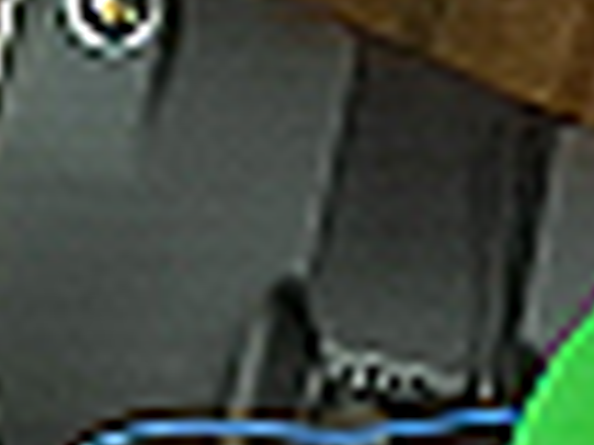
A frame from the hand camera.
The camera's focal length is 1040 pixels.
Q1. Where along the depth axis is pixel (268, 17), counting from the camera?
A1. 66.3 centimetres

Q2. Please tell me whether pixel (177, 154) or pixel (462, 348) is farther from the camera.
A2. pixel (462, 348)

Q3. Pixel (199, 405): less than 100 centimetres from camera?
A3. yes

